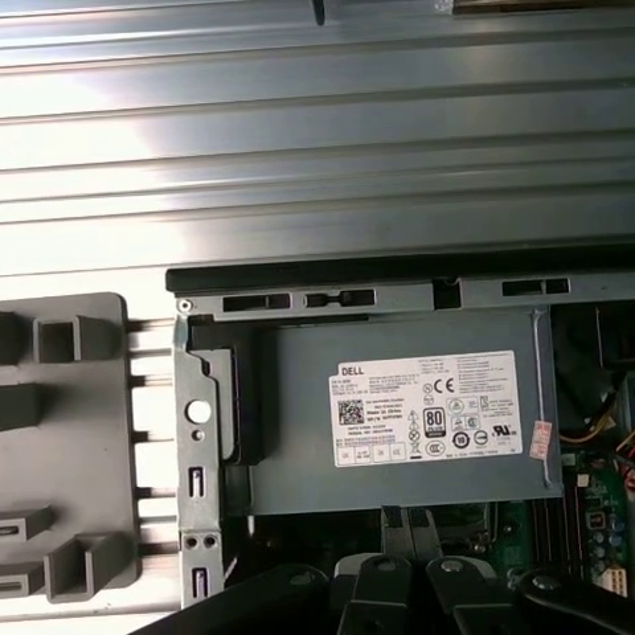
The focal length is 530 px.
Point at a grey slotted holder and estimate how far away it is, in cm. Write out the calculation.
Pixel: (45, 451)
Edge pixels: (39, 298), (39, 593)
Span in the image = 593 - 298 = 295 px
Physical span ≈ 20.1 cm
Distance = focal length · physical span / span in the image = 530 · 20.1 / 295 = 36.1 cm
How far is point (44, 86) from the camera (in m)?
0.39
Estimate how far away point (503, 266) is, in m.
0.21
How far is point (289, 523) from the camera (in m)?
0.35
